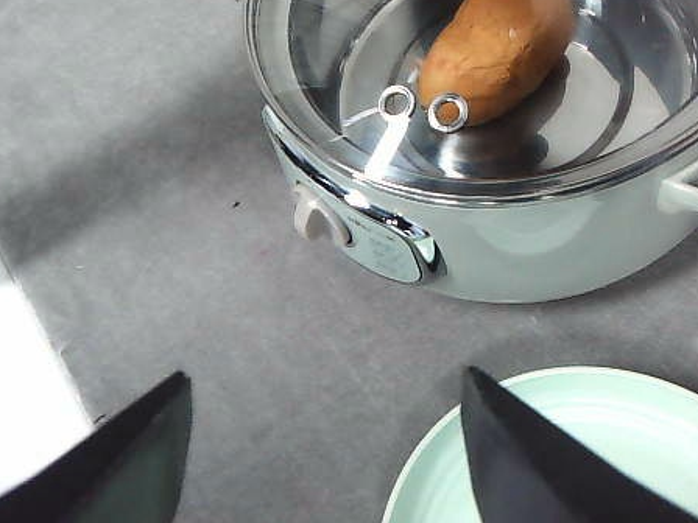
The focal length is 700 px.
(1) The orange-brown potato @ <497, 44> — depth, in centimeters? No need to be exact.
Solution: ~35 centimeters
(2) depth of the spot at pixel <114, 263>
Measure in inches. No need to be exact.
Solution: ~19 inches
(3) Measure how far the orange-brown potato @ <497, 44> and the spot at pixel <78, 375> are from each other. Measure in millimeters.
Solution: ~320 millimeters
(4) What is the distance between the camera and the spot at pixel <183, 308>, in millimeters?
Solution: ~447 millimeters
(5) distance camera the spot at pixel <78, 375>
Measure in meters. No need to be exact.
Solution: ~0.45 meters
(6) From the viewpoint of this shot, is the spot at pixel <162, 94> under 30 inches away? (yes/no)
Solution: yes
